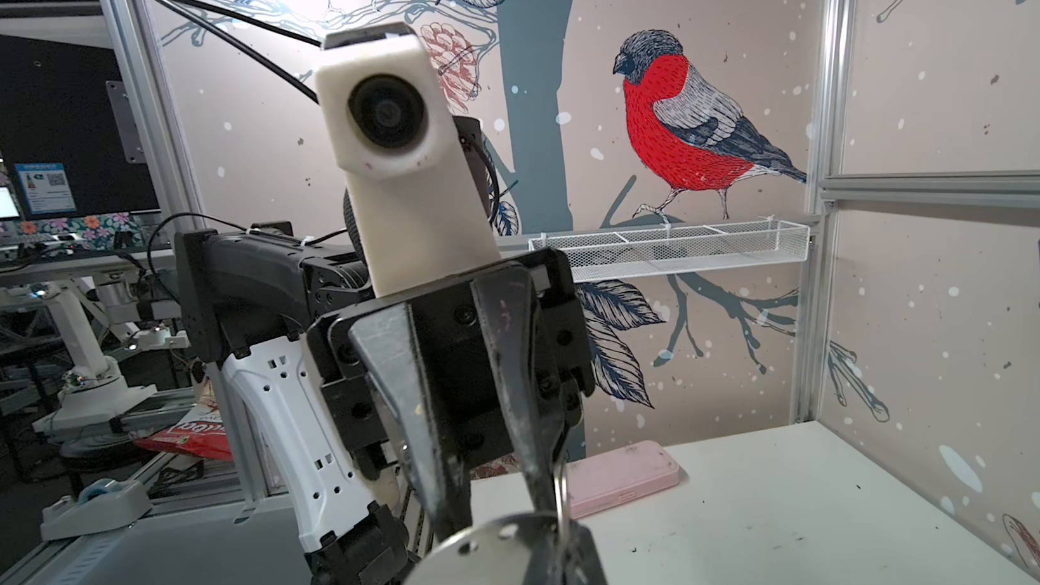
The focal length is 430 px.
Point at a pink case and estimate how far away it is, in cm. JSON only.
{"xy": [614, 477], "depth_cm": 66.7}
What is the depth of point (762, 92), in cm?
73.5
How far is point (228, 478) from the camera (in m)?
0.78
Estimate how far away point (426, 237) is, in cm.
16.0
